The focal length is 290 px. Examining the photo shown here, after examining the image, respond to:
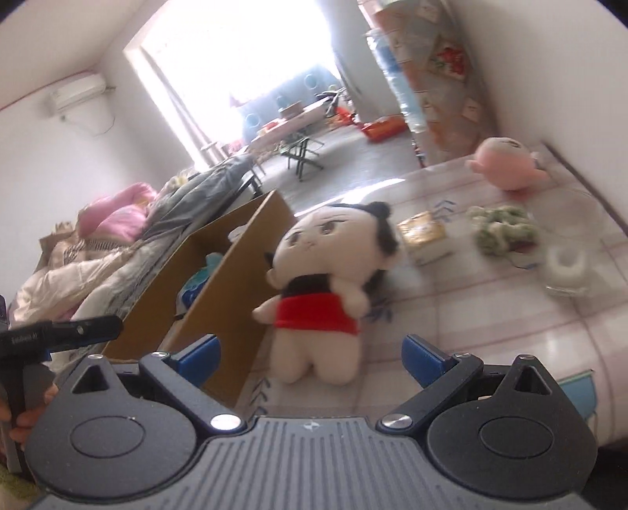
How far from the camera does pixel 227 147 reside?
347.5 centimetres

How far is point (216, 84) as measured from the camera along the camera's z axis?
3.148 meters

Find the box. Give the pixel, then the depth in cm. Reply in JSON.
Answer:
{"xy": [236, 283], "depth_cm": 37.6}

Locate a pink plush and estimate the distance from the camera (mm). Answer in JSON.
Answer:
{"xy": [506, 163], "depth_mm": 305}

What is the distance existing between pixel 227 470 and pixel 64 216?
3031mm

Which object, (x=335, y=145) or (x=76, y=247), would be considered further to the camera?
(x=335, y=145)

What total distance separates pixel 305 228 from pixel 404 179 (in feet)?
0.944

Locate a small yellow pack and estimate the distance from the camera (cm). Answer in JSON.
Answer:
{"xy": [422, 232], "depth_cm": 34.1}

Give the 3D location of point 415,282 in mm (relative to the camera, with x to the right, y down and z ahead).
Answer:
(118, 17, 323)

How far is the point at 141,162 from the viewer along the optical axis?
110.40 inches

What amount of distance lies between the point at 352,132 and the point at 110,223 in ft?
8.035

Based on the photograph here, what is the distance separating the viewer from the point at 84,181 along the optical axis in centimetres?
217.5

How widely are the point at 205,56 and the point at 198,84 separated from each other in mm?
407

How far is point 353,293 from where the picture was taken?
0.265 metres

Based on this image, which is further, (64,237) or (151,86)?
(151,86)

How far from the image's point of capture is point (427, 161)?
3.192 feet

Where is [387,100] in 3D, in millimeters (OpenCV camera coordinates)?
(627, -1397, 2111)

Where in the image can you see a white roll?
(565, 267)

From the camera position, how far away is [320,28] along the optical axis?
1848 mm

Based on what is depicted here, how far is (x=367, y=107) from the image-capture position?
2.234 m

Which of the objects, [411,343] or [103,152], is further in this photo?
[103,152]
